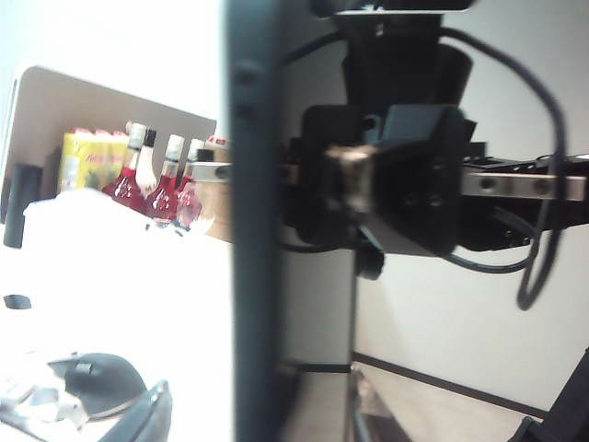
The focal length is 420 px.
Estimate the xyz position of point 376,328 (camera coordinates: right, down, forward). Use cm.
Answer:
(39.8, 56.9, 223.7)

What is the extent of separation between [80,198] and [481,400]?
2223 millimetres

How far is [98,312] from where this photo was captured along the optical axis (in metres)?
0.655

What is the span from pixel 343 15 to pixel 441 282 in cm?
210.5

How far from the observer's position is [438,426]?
1.895 m

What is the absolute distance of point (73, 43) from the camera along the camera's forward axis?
2.055 meters

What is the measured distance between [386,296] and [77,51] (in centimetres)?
197.8

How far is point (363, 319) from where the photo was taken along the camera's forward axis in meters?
2.236

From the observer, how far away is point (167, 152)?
88.2 cm

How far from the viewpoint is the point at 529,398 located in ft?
7.084

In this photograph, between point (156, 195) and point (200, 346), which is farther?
point (156, 195)

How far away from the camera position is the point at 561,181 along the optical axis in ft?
0.582

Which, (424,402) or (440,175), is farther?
(424,402)

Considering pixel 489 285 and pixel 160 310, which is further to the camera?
pixel 489 285

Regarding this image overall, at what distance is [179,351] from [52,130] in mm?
546

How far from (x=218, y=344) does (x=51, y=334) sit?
0.759 ft

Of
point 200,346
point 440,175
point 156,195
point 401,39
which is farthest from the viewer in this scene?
point 156,195

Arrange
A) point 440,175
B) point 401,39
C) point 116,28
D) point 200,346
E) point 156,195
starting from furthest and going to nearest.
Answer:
point 116,28, point 156,195, point 200,346, point 401,39, point 440,175

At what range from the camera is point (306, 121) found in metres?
0.181

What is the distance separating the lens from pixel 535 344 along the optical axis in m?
2.113

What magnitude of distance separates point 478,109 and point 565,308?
3.522ft

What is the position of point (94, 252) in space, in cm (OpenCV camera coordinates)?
(-34.6, 5.1, 69.8)

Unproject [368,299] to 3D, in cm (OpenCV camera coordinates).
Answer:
(35.0, 41.1, 220.9)
